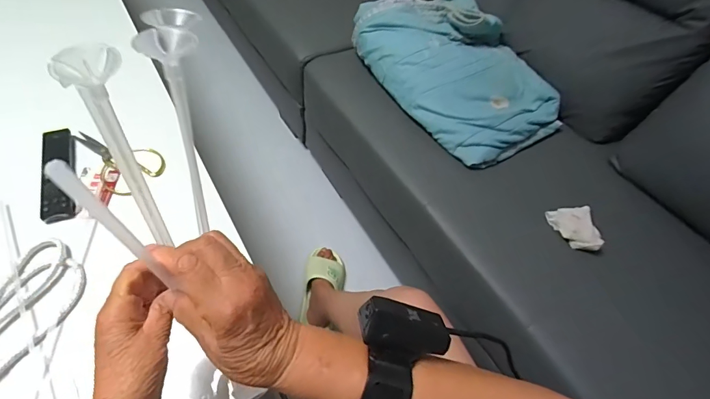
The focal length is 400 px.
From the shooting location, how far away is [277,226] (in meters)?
1.197

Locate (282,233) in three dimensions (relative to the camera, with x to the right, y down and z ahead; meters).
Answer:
(-0.224, 0.105, 1.192)

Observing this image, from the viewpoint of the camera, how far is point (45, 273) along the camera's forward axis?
1.522ft

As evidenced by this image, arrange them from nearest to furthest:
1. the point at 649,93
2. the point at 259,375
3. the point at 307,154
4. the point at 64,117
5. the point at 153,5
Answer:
the point at 259,375 < the point at 64,117 < the point at 649,93 < the point at 307,154 < the point at 153,5

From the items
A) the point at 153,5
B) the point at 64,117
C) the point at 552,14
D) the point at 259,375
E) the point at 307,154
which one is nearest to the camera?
the point at 259,375

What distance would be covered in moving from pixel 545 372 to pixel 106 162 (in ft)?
2.501

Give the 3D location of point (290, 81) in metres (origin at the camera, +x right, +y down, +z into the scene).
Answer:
(-0.182, -0.328, 1.106)

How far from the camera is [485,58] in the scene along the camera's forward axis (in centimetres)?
92.2

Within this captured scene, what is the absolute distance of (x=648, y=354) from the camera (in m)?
0.932

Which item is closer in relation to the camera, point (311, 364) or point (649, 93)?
point (311, 364)

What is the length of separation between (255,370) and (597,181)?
870mm

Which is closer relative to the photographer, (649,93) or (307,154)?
(649,93)

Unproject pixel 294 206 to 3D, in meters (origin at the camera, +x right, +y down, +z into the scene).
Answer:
(-0.190, 0.024, 1.205)

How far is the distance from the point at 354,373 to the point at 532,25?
3.145ft

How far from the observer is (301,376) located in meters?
0.295

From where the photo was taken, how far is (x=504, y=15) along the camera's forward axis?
3.363 ft

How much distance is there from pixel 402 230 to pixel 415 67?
355 millimetres

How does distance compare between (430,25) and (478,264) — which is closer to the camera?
(478,264)

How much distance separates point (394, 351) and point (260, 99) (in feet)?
4.081

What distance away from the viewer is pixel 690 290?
0.804m

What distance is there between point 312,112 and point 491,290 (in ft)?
2.142

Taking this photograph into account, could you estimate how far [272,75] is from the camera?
4.009 feet

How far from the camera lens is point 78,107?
27.61 inches
